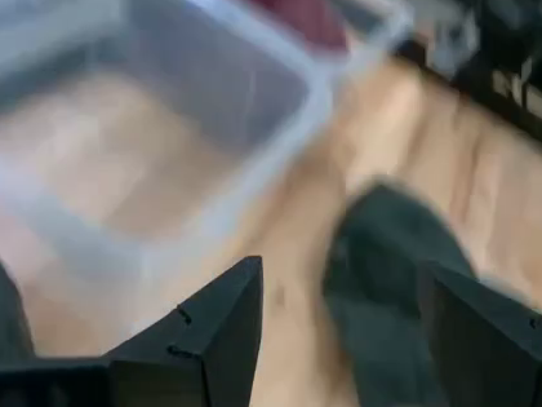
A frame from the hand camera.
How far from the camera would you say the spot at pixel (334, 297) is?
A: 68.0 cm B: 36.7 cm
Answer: B: 36.7 cm
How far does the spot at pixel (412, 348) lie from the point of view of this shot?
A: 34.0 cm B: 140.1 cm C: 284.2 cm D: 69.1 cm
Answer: A: 34.0 cm
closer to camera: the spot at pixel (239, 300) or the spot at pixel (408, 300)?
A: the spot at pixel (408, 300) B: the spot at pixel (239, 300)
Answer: B: the spot at pixel (239, 300)
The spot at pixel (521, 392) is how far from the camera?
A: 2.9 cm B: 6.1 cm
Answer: B: 6.1 cm
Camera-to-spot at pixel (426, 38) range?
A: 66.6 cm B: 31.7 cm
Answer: A: 66.6 cm
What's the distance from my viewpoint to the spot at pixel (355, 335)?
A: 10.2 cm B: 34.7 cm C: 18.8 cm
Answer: B: 34.7 cm
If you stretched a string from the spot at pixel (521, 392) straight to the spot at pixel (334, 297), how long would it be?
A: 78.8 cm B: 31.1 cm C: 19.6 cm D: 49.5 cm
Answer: B: 31.1 cm
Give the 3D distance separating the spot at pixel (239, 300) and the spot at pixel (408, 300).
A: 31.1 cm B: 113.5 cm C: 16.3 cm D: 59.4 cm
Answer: A: 31.1 cm
